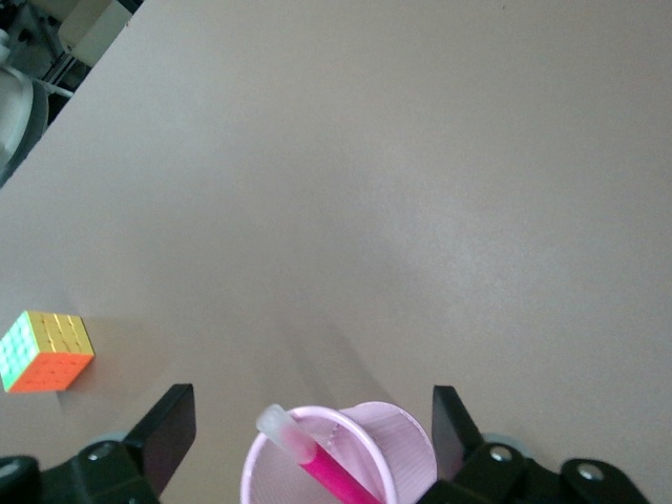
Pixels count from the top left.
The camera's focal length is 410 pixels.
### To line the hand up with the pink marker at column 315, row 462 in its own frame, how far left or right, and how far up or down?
Left by 0.1 inches, down by 2.2 inches.

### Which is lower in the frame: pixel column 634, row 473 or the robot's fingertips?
Pixel column 634, row 473.

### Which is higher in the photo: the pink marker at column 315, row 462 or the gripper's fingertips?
The gripper's fingertips.

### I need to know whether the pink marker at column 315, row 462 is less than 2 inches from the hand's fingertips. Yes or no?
No.

